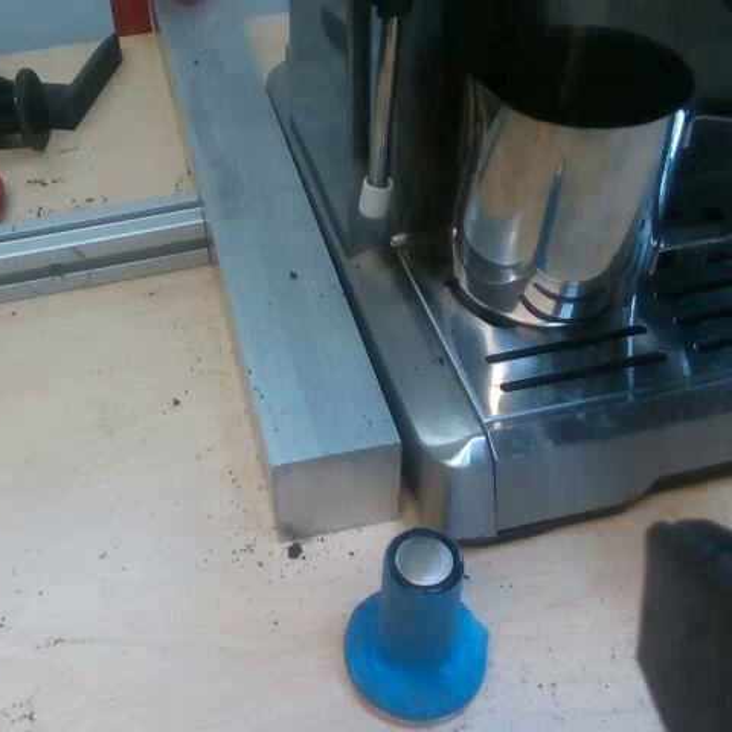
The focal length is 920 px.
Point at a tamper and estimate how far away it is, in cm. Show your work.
Position in the image: (417, 633)
Endpoints: (366, 598), (486, 662)
Size in the image = sqrt((486 - 366)**2 + (662 - 598)**2) = 136 px
Actual size ~ 4.6 cm
Depth = focal length * actual size / size in the image = 920 * 4.6 / 136 = 31.1 cm
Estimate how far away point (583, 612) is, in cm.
34.5
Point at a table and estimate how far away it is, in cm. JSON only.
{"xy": [61, 458], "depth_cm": 41.4}
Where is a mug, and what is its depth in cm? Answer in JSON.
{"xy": [565, 183], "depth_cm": 32.2}
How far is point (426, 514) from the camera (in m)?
0.362
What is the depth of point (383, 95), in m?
0.355
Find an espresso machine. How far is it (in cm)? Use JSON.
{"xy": [580, 458], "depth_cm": 34.0}
